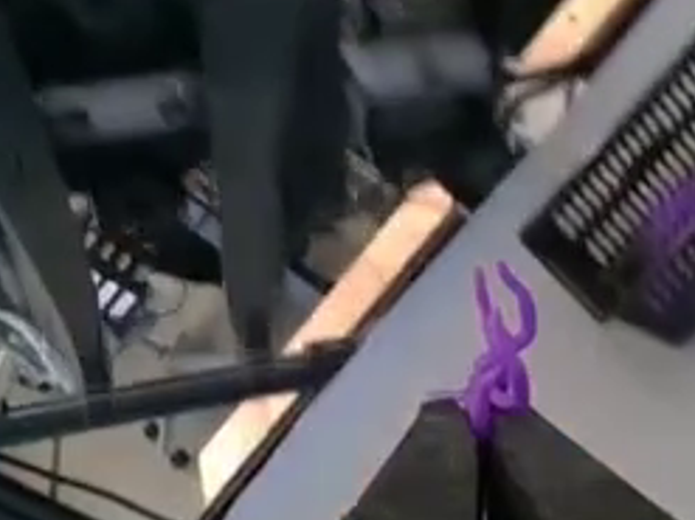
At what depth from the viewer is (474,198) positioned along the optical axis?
0.621 meters

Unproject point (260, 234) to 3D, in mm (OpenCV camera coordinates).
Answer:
(-17, -5, 179)

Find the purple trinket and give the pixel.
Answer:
(493, 358)

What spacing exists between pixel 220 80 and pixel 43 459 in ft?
1.637

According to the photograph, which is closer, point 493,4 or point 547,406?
point 493,4

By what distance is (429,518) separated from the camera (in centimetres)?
7.1

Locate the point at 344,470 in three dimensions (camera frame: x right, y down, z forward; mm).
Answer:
(-1, 132, 570)

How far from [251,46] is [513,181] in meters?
0.442

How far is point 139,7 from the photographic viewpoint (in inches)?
7.40

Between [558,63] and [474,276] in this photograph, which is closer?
[474,276]

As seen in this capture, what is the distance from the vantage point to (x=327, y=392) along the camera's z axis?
0.640 m

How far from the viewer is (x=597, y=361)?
45.7 centimetres

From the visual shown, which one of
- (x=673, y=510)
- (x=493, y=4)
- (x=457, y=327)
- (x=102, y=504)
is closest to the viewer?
(x=493, y=4)

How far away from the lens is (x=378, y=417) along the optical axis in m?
0.570

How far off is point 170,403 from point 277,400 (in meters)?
0.117

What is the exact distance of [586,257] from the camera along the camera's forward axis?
1.563 ft

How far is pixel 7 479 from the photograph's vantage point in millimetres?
572

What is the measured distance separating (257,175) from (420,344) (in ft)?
1.341
